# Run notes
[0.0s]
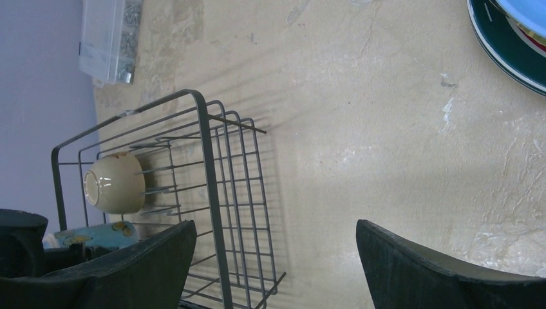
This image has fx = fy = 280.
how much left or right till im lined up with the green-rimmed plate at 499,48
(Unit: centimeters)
Something like 14.9 cm to the right.
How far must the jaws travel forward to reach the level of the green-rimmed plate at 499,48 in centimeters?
Around 9.6 cm forward.
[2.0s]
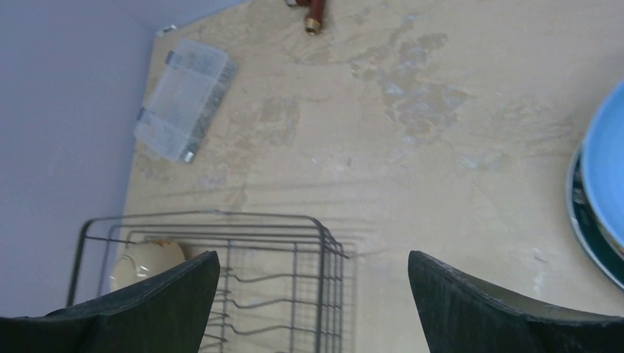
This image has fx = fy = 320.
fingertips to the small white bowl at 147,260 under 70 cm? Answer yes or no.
yes
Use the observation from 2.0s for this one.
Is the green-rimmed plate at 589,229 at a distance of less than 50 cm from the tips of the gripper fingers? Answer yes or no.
yes
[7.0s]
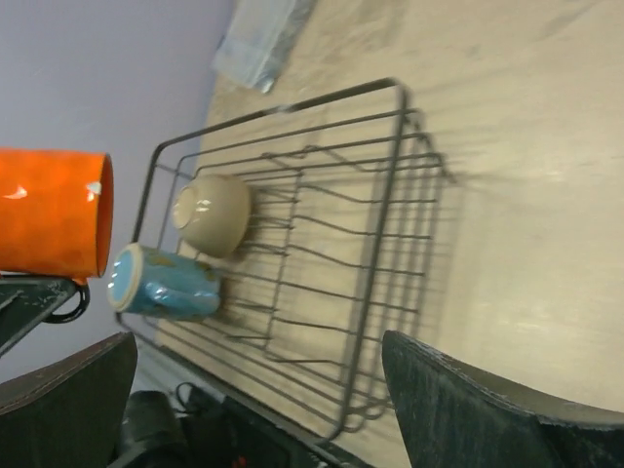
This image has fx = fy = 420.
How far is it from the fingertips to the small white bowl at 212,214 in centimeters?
Close to 38.4 cm.
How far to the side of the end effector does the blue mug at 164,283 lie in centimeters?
About 10.9 cm to the left, I think.
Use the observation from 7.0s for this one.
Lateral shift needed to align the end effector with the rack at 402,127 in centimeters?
That's 9.5 cm to the right.
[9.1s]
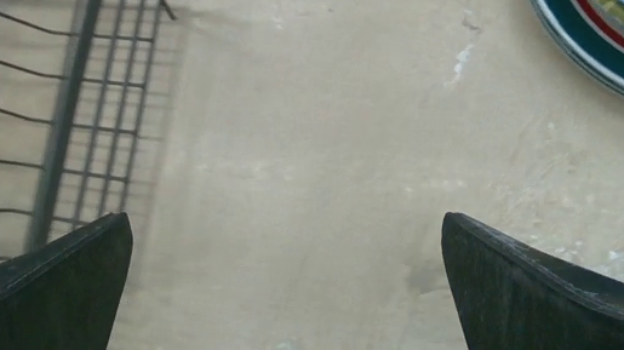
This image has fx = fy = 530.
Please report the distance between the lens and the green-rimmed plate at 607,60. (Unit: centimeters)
The camera is 25.8 cm from the green-rimmed plate at 607,60.
